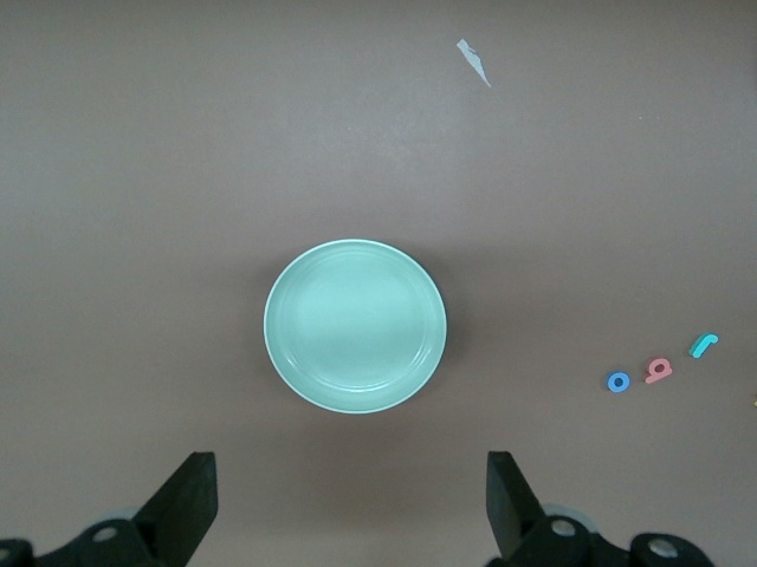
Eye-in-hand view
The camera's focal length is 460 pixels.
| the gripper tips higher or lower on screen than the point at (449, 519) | higher |
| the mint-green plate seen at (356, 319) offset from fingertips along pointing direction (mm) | 353 |
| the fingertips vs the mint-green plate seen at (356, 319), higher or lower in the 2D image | lower |
